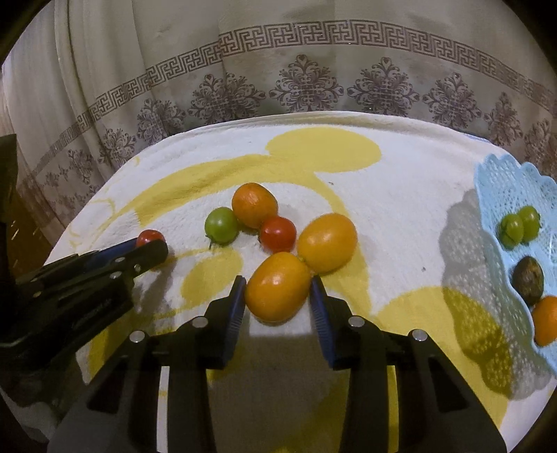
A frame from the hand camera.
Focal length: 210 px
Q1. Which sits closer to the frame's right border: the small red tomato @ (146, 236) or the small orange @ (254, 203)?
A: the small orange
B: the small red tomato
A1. A

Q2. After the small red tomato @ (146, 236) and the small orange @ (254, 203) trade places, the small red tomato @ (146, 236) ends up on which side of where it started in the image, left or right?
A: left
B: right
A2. B

